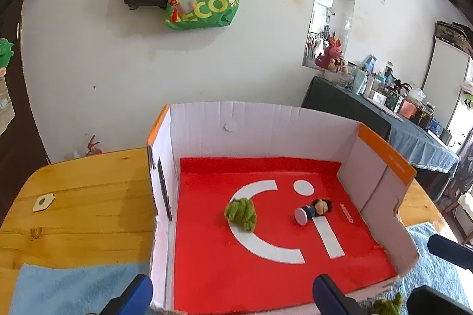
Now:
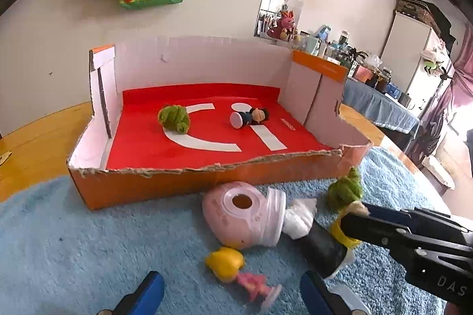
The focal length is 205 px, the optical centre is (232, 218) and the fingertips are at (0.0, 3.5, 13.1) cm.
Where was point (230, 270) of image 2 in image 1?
out of view
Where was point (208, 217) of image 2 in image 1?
out of view
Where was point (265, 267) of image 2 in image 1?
out of view
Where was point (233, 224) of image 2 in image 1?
out of view
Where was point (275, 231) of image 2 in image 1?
out of view
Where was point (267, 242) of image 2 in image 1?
out of view
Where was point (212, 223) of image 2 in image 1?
out of view
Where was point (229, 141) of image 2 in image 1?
[294, 246]
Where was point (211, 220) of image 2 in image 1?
out of view
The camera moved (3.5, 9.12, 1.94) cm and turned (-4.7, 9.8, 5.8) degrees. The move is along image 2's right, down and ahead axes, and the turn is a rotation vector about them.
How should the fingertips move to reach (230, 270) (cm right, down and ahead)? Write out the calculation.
In image 1: out of view, so can't triangulate
Depth ≈ 11.5 cm
Right of the camera = (x - centre x) × depth / focal length = (230 - 232) × 11.5 / 205 = -0.1 cm
Down from the camera = (y - centre y) × depth / focal length = (270 - 218) × 11.5 / 205 = 2.9 cm
Offset = (right, down, depth) - fingertips = (-0.1, 2.9, 11.5) - (0.0, 3.5, 13.1) = (-0.1, -0.6, -1.6) cm
Between the fingers? yes
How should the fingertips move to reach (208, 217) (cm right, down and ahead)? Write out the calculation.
In image 1: out of view, so can't triangulate
Depth ≈ 13.7 cm
Right of the camera = (x - centre x) × depth / focal length = (208 - 232) × 13.7 / 205 = -1.6 cm
Down from the camera = (y - centre y) × depth / focal length = (217 - 218) × 13.7 / 205 = -0.1 cm
Offset = (right, down, depth) - fingertips = (-1.6, -0.1, 13.7) - (0.0, 3.5, 13.1) = (-1.6, -3.6, 0.6) cm
Between the fingers? no
